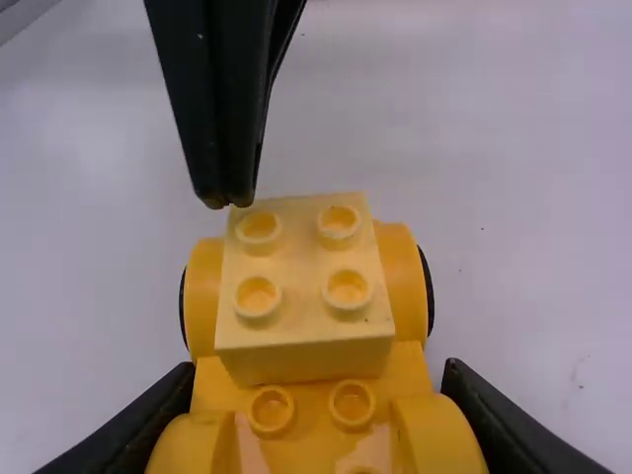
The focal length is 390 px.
The planar move that aligns the end effector with the yellow car located at column 400, row 366 is 2 centimeters right and 1 centimeter up.
Distance from the claw tips to the pale yellow block located at column 303, row 341 is estimated at 3 centimeters.
